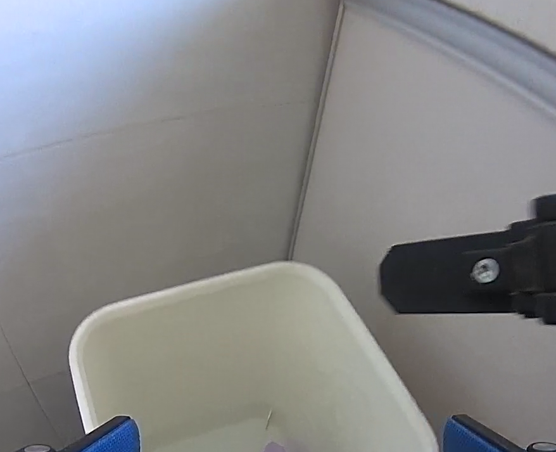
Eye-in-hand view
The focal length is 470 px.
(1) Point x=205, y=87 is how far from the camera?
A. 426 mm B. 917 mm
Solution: A.
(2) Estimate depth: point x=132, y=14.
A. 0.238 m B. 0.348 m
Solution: B.
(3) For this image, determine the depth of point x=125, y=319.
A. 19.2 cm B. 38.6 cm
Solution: B.
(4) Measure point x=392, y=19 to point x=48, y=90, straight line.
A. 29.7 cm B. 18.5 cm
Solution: A.
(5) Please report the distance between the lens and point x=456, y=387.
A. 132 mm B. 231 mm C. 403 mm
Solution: C.
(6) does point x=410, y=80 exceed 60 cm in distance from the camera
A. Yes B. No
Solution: B.
